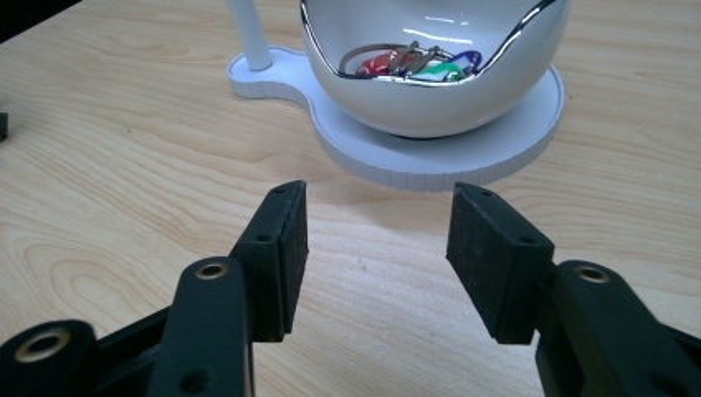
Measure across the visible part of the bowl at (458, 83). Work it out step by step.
Actual size ≈ 11.3 cm
Edge pixels: (313, 69), (546, 69)
Size in pixels = 546 - 313 = 233 px
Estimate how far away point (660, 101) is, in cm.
22.6
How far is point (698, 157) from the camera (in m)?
0.20
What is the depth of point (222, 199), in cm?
22.8
